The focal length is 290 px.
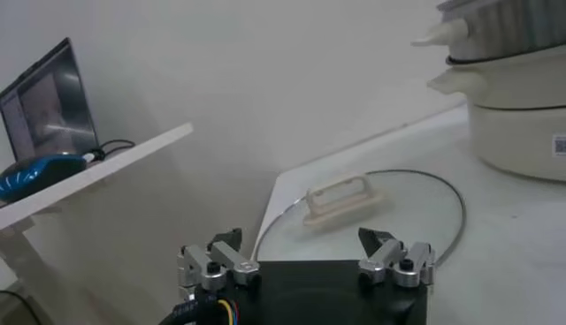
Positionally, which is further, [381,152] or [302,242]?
[381,152]

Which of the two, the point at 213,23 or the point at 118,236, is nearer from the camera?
the point at 213,23

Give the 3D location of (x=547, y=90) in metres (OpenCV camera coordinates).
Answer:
(0.249, -0.072, 0.272)

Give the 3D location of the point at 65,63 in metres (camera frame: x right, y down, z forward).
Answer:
(-0.452, -0.217, 0.601)

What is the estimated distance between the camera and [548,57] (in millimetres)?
259

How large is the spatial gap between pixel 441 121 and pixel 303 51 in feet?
1.097

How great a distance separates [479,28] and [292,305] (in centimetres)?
33.0

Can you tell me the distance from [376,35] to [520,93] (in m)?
0.395

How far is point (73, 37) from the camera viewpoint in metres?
0.699

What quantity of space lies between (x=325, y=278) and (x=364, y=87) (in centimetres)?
58.7

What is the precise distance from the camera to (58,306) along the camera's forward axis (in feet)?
2.451

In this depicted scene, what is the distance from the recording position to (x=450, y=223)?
12.89 inches

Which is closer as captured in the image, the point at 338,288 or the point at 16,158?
the point at 338,288

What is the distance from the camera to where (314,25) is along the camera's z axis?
630mm

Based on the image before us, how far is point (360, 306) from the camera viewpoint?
0.439ft

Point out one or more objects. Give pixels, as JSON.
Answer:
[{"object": "glass lid", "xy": [416, 207]}]

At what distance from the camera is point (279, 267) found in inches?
6.63

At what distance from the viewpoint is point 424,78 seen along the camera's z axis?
0.645m
